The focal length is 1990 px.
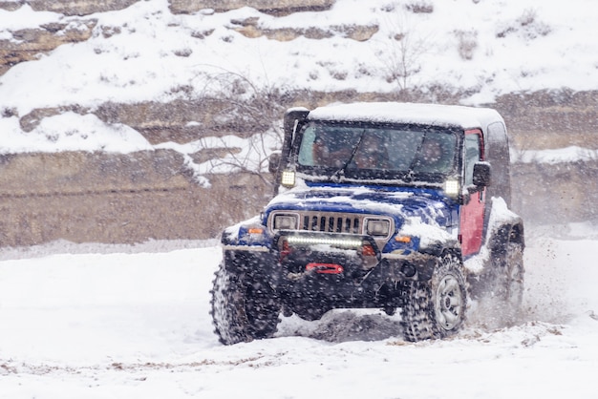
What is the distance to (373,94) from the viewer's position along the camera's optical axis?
54.7m

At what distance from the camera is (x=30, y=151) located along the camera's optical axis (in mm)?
52906

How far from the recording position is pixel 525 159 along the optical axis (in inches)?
2040

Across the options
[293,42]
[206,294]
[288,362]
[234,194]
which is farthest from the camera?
[293,42]

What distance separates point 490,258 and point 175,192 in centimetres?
3078

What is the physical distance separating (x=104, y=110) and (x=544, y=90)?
480 inches

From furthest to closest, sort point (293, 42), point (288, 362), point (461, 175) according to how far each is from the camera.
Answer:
point (293, 42) → point (461, 175) → point (288, 362)

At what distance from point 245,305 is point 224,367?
327 centimetres

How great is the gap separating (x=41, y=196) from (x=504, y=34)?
1581cm

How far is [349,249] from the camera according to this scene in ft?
55.0

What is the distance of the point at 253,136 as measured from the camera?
173 feet

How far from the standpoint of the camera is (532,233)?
128 ft

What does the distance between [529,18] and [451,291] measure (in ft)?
142

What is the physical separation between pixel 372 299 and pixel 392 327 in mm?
2690

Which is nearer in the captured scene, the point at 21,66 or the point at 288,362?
the point at 288,362

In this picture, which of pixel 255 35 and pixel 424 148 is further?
pixel 255 35

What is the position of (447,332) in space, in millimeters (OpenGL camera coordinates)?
(1301, -1167, -17437)

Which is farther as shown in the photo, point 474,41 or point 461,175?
point 474,41

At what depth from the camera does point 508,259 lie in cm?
2169

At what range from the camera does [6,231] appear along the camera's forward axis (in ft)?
169

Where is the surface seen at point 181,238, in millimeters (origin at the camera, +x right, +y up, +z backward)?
(-2990, -988, -50875)

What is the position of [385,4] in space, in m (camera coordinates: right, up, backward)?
(2.71, 6.13, -62.47)

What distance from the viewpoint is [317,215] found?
16984 mm
